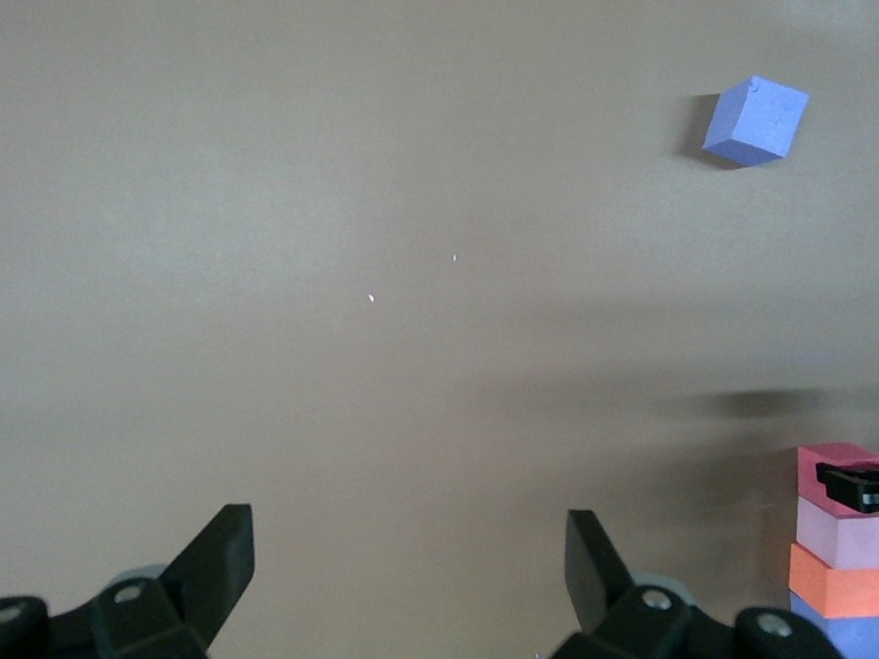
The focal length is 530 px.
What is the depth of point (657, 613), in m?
0.101
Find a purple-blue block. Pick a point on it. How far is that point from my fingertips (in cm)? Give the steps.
Where the fingertips would meet: at (410, 536), depth ≈ 16.4 cm
Purple-blue block: at (758, 113), depth ≈ 51.2 cm
Forward = object depth - fingertip depth = 51.2 - 16.4 = 34.8 cm
Right of the fingertips ≈ 31.6 cm
Down from the fingertips ≈ -27.8 cm
Total distance = √(forward² + right² + down²) = √(34.8² + 31.6² + (-27.8)²) = 54.6 cm
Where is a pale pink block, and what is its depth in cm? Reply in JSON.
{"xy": [843, 542], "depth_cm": 56.5}
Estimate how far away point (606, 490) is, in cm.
62.4
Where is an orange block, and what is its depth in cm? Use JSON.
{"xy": [838, 593], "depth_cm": 57.5}
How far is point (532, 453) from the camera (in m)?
0.615
